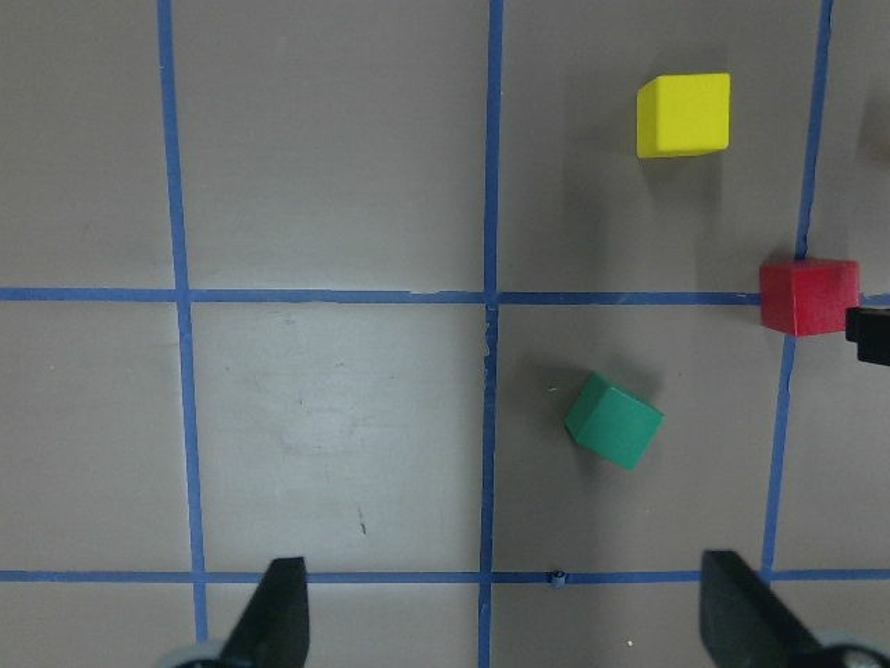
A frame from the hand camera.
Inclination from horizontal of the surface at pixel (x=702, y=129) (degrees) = 1
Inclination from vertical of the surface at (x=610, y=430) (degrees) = 89
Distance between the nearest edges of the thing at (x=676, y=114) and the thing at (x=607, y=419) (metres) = 0.16
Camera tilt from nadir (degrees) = 10
